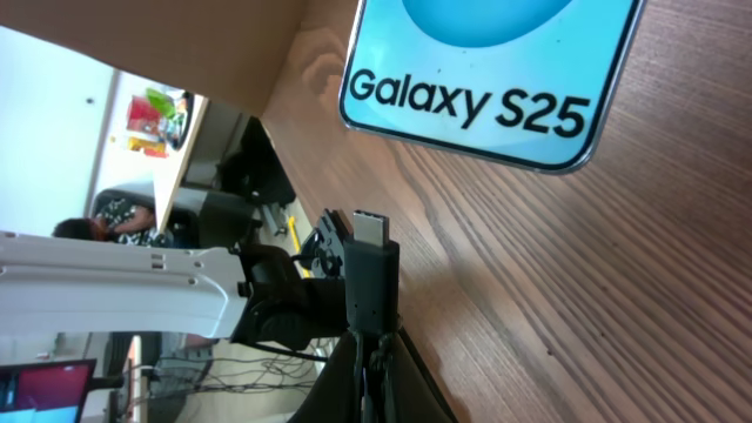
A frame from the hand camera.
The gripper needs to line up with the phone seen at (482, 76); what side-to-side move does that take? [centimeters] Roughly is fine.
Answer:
Just about 3 centimeters right.
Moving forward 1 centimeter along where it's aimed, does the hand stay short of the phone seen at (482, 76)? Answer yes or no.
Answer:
Yes.
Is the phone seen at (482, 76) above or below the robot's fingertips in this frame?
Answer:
In the frame, the phone seen at (482, 76) is above the robot's fingertips.
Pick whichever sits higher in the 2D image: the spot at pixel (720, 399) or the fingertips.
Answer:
In the 2D image, the fingertips appear higher than the spot at pixel (720, 399).
